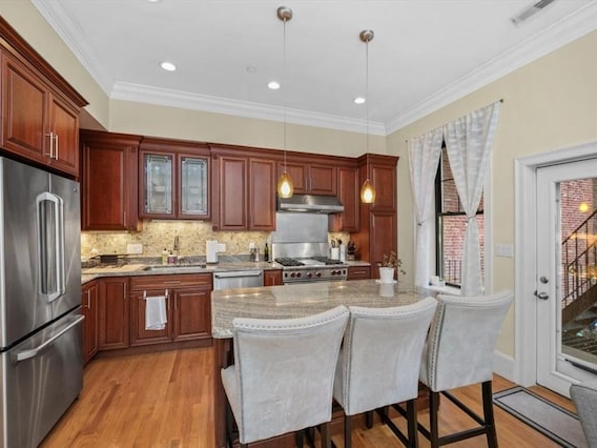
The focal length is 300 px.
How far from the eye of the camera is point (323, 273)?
4.07 m

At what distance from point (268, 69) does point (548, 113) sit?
275cm

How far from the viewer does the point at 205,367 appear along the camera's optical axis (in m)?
3.20

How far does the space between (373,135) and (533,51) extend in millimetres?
2509

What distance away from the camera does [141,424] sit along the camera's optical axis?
2278 millimetres

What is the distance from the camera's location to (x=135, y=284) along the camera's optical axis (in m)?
3.48

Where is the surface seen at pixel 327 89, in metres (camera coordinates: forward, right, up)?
(3.81, 0.37, 1.70)

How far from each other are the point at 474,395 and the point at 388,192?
2820mm

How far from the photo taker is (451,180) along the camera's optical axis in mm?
3856

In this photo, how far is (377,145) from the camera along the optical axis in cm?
504

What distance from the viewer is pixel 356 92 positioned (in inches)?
152

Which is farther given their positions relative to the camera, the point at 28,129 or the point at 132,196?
the point at 132,196

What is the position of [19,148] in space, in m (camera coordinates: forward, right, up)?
(1.80, -1.62, 0.44)

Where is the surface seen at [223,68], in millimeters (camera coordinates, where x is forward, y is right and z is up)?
(3367, -830, 1723)

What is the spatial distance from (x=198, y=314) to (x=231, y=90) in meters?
2.86

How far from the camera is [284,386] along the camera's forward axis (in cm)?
139

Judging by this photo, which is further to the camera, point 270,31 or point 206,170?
point 206,170

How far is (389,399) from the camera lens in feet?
5.37

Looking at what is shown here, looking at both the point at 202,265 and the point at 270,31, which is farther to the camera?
the point at 202,265

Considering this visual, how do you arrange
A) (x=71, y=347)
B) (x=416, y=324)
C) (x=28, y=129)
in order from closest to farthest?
(x=416, y=324) < (x=28, y=129) < (x=71, y=347)

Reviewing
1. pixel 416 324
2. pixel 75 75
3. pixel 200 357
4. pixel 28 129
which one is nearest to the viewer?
pixel 416 324

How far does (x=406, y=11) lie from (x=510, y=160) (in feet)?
5.57

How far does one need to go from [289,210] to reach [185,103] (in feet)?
6.60
